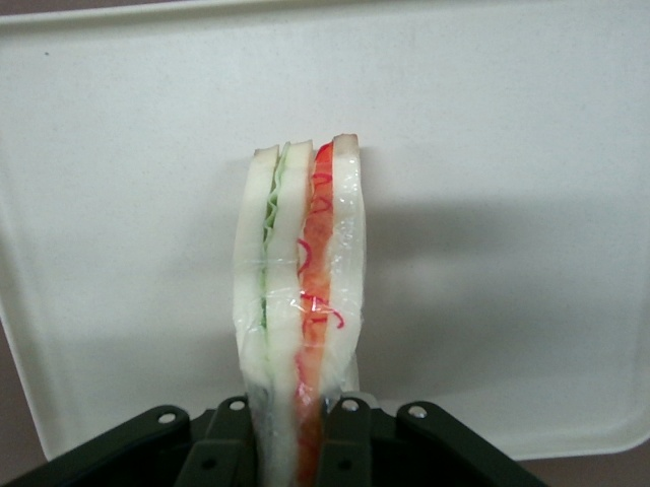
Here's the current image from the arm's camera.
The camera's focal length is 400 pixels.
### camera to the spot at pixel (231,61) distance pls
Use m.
0.193

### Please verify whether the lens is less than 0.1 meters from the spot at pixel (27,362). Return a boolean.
False

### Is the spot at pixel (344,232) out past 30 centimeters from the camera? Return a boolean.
False

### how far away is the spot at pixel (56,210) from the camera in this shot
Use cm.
21.1

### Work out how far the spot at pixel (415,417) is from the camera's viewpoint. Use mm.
110

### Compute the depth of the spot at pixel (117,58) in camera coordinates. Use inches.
7.6

